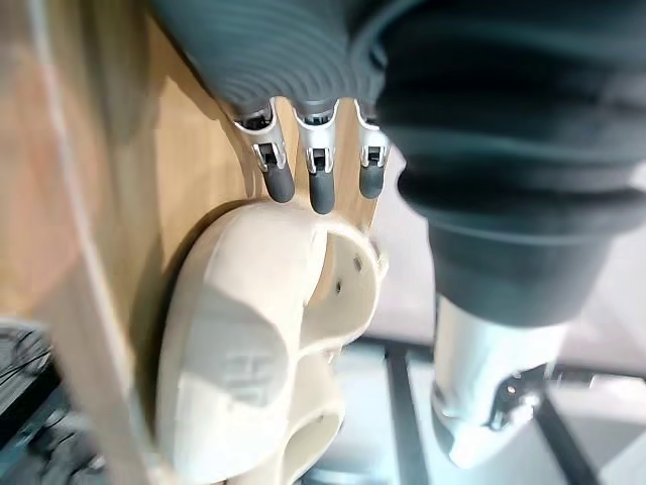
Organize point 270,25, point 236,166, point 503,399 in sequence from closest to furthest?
point 270,25 < point 503,399 < point 236,166

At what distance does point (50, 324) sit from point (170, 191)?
0.200 ft

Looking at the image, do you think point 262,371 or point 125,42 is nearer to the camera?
point 125,42

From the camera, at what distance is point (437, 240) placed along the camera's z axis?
0.208 ft

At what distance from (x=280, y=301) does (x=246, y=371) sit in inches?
0.85

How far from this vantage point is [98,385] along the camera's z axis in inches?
2.76

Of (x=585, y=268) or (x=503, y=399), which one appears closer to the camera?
(x=585, y=268)

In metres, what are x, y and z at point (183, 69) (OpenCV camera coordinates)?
(-0.036, -0.043, 0.072)

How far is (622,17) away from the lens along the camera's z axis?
3.7 centimetres

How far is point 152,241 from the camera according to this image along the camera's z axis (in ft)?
0.335

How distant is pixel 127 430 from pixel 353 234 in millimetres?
128

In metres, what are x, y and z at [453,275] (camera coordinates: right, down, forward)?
(0.030, 0.006, 0.074)

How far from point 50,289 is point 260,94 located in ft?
0.202

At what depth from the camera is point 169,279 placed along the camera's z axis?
0.317 feet

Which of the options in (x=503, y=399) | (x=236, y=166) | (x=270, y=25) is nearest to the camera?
(x=270, y=25)

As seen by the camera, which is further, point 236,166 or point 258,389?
point 236,166

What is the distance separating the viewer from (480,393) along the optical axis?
0.251 ft

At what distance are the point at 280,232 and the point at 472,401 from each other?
0.250 ft

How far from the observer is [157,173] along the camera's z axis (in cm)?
9.8

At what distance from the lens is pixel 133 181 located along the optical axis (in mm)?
90

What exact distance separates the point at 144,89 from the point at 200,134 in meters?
0.037

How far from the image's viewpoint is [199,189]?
12.1 centimetres

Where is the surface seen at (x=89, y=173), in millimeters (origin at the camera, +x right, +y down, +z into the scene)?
(-63, -20, 79)
